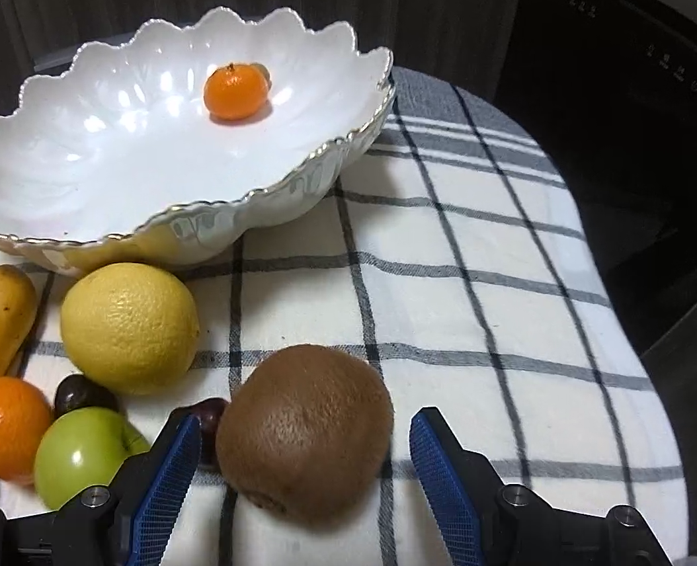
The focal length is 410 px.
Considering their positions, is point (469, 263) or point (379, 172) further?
point (379, 172)

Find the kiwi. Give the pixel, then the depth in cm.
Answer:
[307,435], 11.1 cm

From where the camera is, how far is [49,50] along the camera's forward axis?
0.574m

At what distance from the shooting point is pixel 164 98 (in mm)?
294

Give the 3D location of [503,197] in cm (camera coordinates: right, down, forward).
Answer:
(10.6, -5.9, 26.1)

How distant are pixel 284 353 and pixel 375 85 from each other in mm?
175

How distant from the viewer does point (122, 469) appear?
0.252 ft

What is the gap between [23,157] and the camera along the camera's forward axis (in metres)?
0.212

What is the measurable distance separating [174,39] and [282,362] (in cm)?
31.7

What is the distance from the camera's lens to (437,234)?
23.2 centimetres

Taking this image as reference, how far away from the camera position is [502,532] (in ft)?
0.217

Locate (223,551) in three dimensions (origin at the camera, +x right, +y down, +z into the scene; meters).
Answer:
(-0.044, 0.099, 0.122)

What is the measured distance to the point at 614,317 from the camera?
0.207 metres

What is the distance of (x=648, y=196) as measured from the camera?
37.9 centimetres

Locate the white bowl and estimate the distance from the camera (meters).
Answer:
[67, 197], 0.223 meters

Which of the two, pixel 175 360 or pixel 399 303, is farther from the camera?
pixel 399 303

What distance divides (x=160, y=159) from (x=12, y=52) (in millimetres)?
766

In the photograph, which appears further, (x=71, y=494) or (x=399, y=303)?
(x=399, y=303)

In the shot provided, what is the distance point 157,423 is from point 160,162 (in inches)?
7.08
